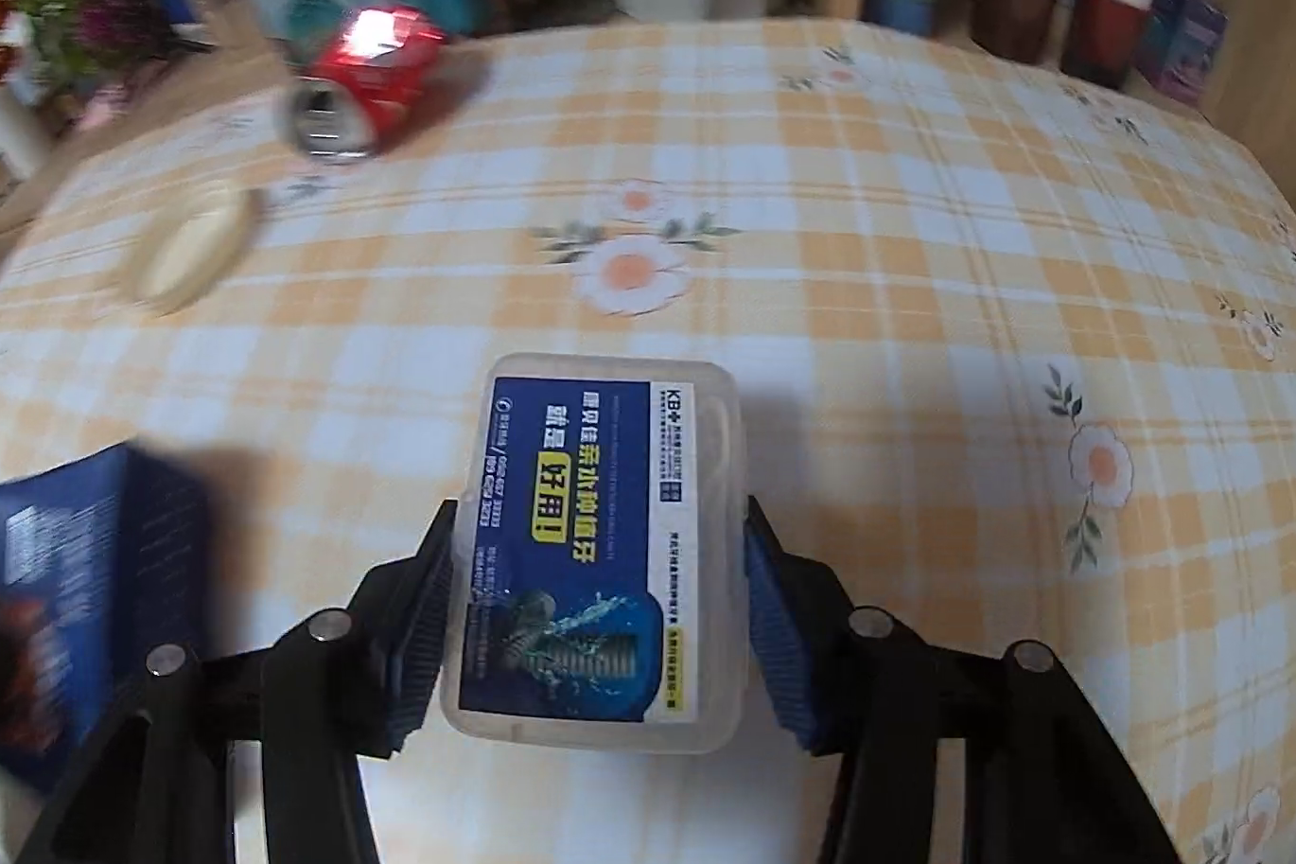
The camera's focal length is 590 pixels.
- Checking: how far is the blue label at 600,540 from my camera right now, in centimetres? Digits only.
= 10.0
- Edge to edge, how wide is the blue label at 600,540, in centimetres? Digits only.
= 3.9
